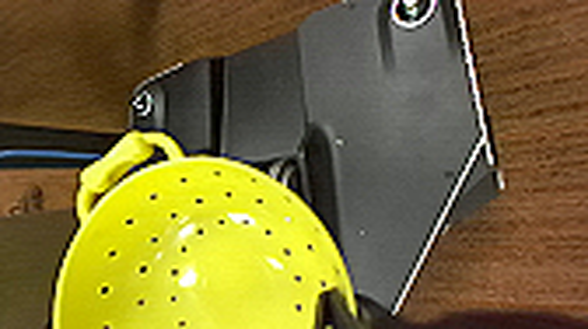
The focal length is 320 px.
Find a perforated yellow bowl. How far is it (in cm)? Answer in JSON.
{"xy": [201, 264], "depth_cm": 15.3}
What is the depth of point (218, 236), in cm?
15.4
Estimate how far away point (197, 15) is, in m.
0.906
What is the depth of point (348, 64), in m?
0.465
